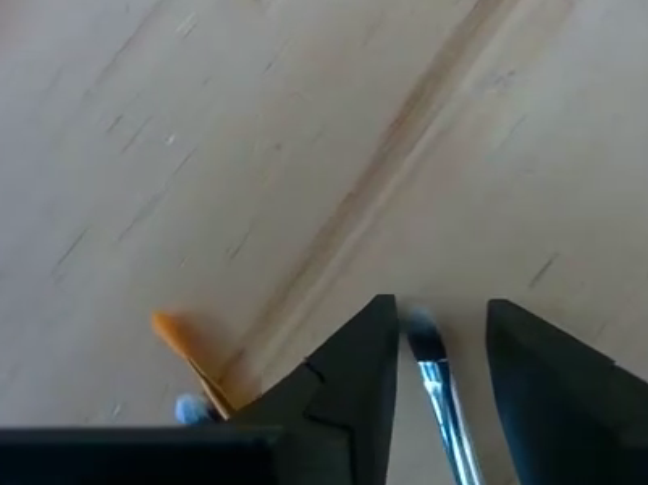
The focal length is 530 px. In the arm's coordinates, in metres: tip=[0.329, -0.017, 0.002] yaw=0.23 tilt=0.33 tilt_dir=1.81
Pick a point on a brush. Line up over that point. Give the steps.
Brush: pixel (435, 393)
Where the gripper would land: (444, 319)
Error right in the picture ≈ -0.002 m
Error up in the picture ≈ -0.015 m
Picture right, in the arm's axes = (cos(yaw), sin(yaw)) = (cos(0.23), sin(0.23)) = (0.974, 0.228)
Picture up, in the arm's axes = (-sin(yaw), cos(yaw)) = (-0.228, 0.974)
Move = error right × picture right + error up × picture up = -0.002 × (0.974, 0.228) + (-0.015) × (-0.228, 0.974) = (0.001, -0.015) m
Target = tip + move = (0.329, -0.017) + (0.001, -0.015) = (0.330, -0.032) m
Length of the move = √(0.001² + (-0.015)²) = 0.015 m
Already lined up (within 0.02 m)? 0.015 < 0.02, so yes
